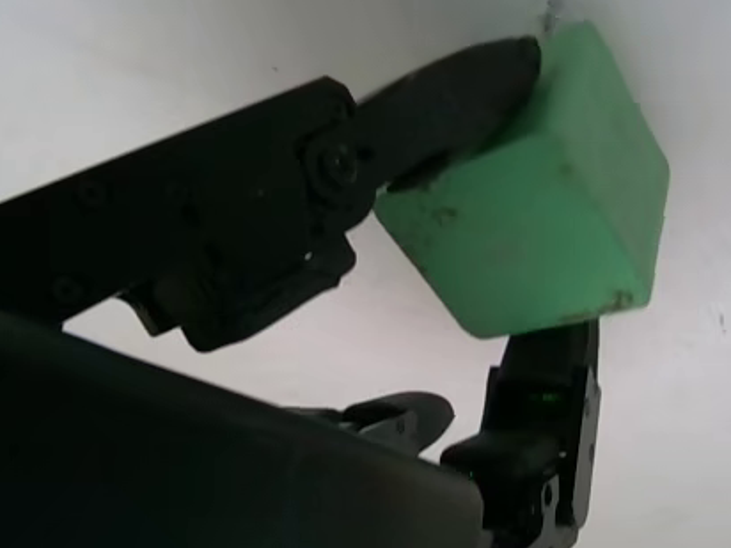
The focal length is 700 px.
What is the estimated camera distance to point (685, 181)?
215mm

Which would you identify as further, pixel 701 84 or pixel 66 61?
pixel 66 61

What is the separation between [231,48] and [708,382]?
243 millimetres

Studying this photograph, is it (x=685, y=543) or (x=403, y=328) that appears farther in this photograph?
(x=685, y=543)

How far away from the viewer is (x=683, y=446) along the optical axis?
355 mm

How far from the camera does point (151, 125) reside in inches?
10.07

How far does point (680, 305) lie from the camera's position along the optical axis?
0.868 ft

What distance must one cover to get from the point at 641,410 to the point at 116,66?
0.28m

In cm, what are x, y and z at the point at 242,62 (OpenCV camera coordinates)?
(-3.8, -6.5, 22.2)

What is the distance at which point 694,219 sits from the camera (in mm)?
227

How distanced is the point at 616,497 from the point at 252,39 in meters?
0.35

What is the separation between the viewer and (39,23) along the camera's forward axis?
0.778 ft

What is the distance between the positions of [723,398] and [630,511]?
0.530 ft

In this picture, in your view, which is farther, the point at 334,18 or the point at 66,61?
the point at 66,61

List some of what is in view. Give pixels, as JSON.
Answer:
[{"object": "green block", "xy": [529, 224]}]

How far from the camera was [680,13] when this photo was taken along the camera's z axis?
0.17m

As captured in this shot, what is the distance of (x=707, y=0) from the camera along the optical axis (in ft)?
0.56

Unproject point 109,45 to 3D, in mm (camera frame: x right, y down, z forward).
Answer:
(-82, -73, 234)
